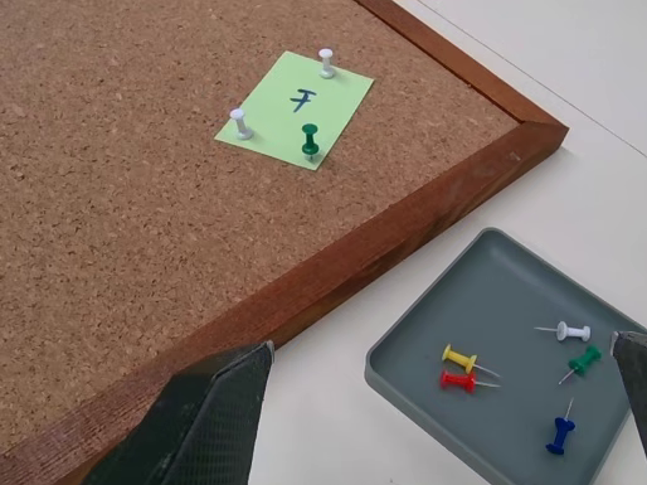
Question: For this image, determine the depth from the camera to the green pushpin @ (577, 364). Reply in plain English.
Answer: That's 20.3 cm.

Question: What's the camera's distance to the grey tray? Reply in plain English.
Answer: About 21.6 cm from the camera.

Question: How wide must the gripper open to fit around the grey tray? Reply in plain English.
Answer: 9.3 cm or so.

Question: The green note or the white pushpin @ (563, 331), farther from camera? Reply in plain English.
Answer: The green note sits farther back.

